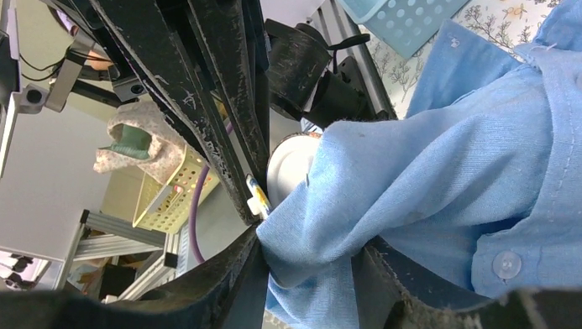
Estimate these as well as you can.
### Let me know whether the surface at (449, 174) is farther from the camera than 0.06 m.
yes

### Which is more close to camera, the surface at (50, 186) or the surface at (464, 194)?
It looks like the surface at (464, 194) is nearer.

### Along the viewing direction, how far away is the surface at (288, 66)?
The camera is 0.365 m from the surface at (288, 66).

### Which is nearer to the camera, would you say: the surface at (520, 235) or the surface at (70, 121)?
Should be the surface at (520, 235).

